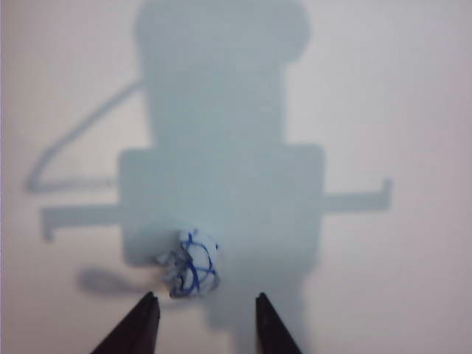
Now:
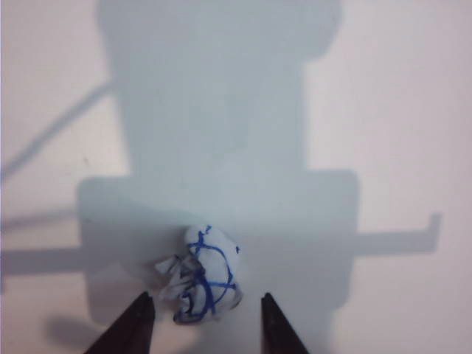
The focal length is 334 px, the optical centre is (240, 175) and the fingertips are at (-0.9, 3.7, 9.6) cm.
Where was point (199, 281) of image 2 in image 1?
[188, 266]
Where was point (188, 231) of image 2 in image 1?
[181, 233]
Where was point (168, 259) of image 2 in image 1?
[166, 254]
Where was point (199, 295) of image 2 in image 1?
[188, 275]
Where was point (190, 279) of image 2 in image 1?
[182, 266]
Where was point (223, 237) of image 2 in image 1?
[206, 237]
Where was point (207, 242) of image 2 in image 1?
[195, 240]
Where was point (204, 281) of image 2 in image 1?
[192, 266]
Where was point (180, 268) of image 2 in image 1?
[174, 259]
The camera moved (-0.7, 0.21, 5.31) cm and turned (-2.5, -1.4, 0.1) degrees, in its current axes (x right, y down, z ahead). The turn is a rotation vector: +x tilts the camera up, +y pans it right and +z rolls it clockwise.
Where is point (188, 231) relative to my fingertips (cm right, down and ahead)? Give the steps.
Same point in image 1: (181, 233)
Lens distortion: small
Corrected for the turn = (181, 233) rotated by (2.5, 1.4, -0.1) degrees = (190, 218)
Parallax in y = 218 − 231 = -13 px
Pixels from centre = 218 − 175 = 43 px
Depth = (focal length × move down − pixels from centre × move ahead) ÷ parallax = (334 × 0.21 − 43 × 5.31) ÷ (-13) = (70.14 − 228.33) ÷ (-13) = -158.19 ÷ (-13) = 12.2 cm
Right of the camera = (x − centre x) × depth ÷ focal length = (188 − 240) × 12.2 ÷ 334 = -1.9 cm
Down from the camera = (y − centre y) × depth ÷ focal length = (231 − 175) × 12.2 ÷ 334 = 2.0 cm
Offset = (right, down, depth) − fingertips = (-1.9, 2.0, 12.2) − (-0.9, 3.7, 9.6) = (-1.0, -1.7, 2.6) cm
Between the fingers? no
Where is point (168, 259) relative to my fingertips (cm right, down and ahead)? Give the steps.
Same point in image 1: (166, 254)
Lens distortion: small
Corrected for the turn = (166, 254) rotated by (2.5, 1.4, -0.1) degrees = (175, 239)
Parallax in y = 239 − 259 = -20 px
Pixels from centre = 239 − 175 = 64 px
Depth = (focal length × move down − pixels from centre × move ahead) ÷ parallax = (334 × 0.21 − 64 × 5.31) ÷ (-20) = (70.14 − 339.84) ÷ (-20) = -269.7 ÷ (-20) = 13.5 cm
Right of the camera = (x − centre x) × depth ÷ focal length = (168 − 240) × 13.5 ÷ 334 = -2.9 cm
Down from the camera = (y − centre y) × depth ÷ focal length = (259 − 175) × 13.5 ÷ 334 = 3.4 cm
Offset = (right, down, depth) − fingertips = (-2.9, 3.4, 13.5) − (-0.9, 3.7, 9.6) = (-2.0, -0.3, 3.9) cm
Between the fingers? no
